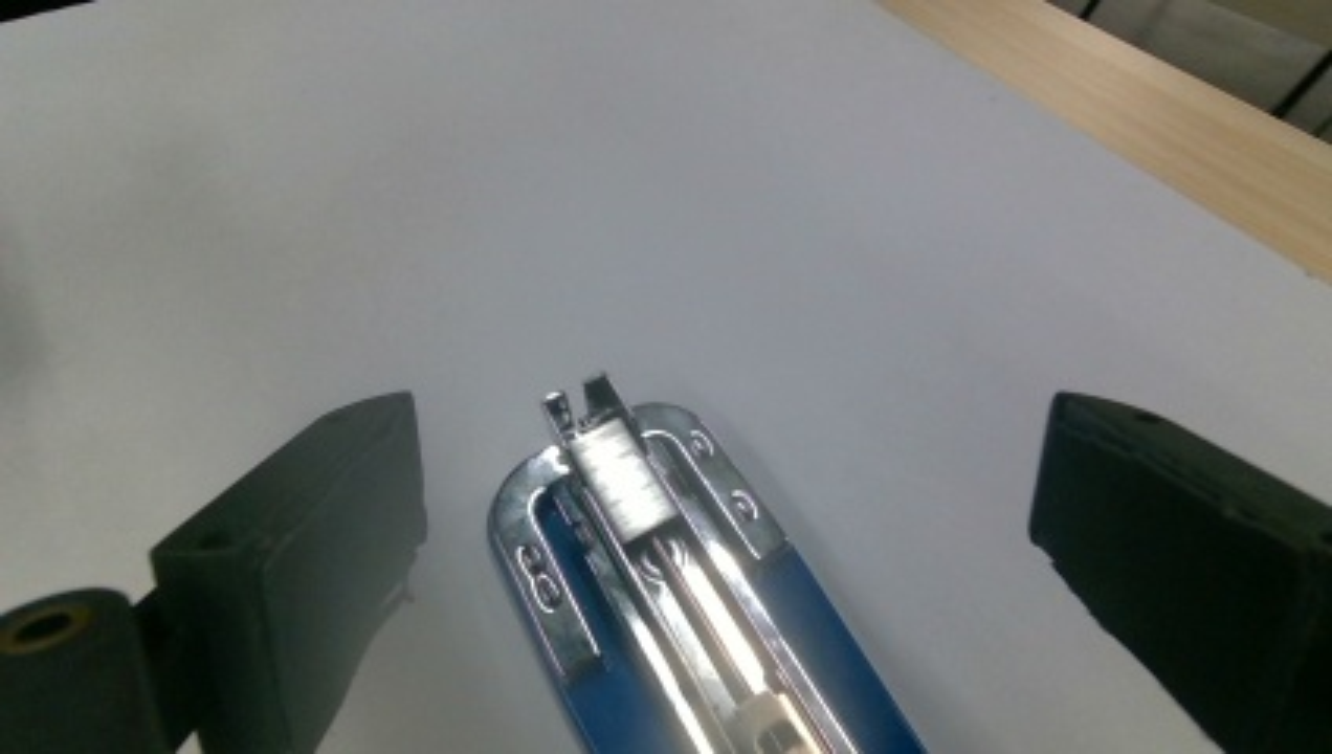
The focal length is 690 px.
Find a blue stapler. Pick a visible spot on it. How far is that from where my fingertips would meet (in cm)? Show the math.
Where the fingertips would meet: at (718, 415), depth ~ 11.2 cm
Blue stapler: at (702, 651), depth ~ 11.7 cm
Forward = object depth - fingertip depth = 11.7 - 11.2 = 0.5 cm
Right of the fingertips ~ -0.2 cm
Down from the fingertips ~ 4.1 cm
Distance = sqrt(forward**2 + right**2 + down**2) = sqrt(0.5**2 + (-0.2)**2 + 4.1**2) = 4.1 cm
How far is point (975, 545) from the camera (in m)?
0.155
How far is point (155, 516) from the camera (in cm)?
16.7
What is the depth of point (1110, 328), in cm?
18.8
